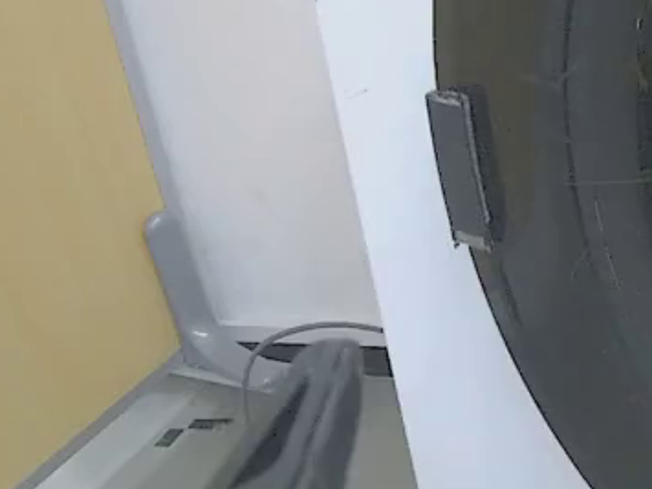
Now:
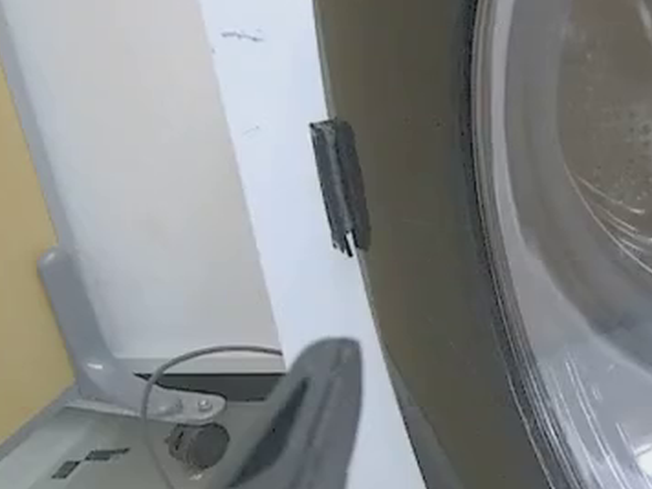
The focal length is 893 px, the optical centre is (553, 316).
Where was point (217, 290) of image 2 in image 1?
[321, 260]
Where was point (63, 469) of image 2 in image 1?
[166, 437]
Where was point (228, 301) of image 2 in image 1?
[332, 272]
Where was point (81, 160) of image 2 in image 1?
[187, 122]
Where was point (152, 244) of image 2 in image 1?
[258, 210]
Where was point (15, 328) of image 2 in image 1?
[120, 294]
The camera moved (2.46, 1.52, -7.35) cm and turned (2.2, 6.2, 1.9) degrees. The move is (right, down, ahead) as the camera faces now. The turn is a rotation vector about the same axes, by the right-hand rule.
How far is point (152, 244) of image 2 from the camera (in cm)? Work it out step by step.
Same point in image 1: (258, 210)
Lens distortion: small
Corrected for the turn = (258, 210) rotated by (-2.2, -6.2, -1.9) degrees = (145, 253)
Shift in y = 253 - 244 = 9 px, too small to triangulate
Depth ≈ 107.8 cm
